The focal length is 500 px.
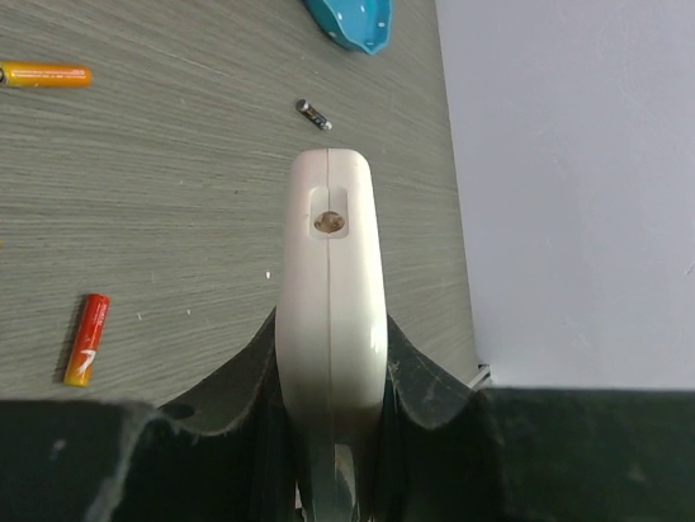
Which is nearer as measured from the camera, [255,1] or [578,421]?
[578,421]

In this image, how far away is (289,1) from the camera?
42.7cm

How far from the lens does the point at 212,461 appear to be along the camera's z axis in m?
0.05

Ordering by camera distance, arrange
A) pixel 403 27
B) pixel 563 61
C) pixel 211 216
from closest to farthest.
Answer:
pixel 211 216 < pixel 403 27 < pixel 563 61

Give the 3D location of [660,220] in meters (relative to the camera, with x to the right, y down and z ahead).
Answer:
(0.455, -0.059, 0.721)

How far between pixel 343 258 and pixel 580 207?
776 millimetres

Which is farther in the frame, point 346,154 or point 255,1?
point 255,1

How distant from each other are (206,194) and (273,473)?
265 mm

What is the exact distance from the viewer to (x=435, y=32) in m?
0.80

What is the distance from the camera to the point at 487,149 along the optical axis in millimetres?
828

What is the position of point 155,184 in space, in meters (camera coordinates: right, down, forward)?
(-0.110, -0.043, 0.281)

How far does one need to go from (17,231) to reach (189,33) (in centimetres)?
17.4

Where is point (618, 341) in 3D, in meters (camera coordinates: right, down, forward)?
(0.412, 0.121, 0.756)

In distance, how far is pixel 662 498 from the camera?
3.4 centimetres

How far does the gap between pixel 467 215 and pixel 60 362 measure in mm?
719

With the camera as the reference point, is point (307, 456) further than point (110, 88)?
No

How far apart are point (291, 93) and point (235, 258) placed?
0.533 ft

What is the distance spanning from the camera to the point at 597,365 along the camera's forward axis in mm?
772

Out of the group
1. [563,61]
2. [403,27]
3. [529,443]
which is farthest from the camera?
[563,61]

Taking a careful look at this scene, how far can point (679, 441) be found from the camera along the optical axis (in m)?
0.04

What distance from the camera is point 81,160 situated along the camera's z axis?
0.798 ft

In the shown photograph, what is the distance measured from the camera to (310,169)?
102 mm

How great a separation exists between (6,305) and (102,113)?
0.355 feet
